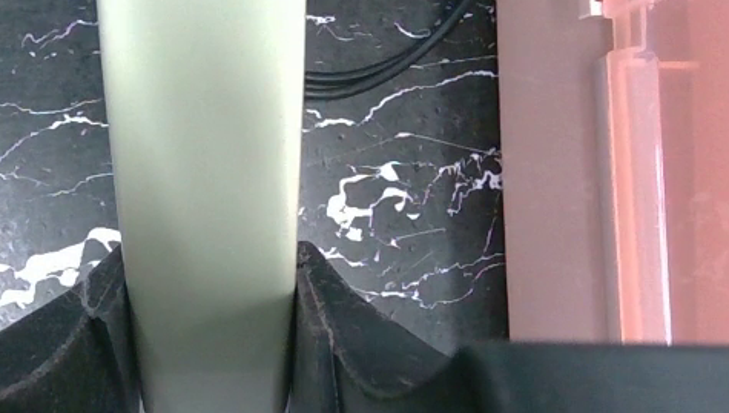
Report the point-to-point distance between the stapler seen at (x=207, y=106) and the spot at (x=430, y=366). [cm] Answer: roughly 4.4 centimetres
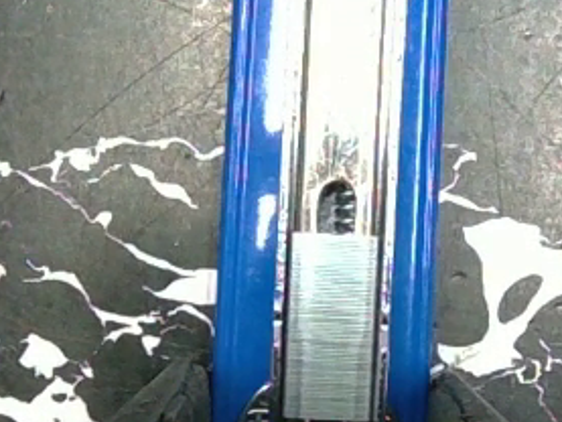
Report the point-to-point distance between the blue stapler seen at (x=339, y=88) and the spot at (x=414, y=418). [cm] Answer: roughly 5.3 centimetres
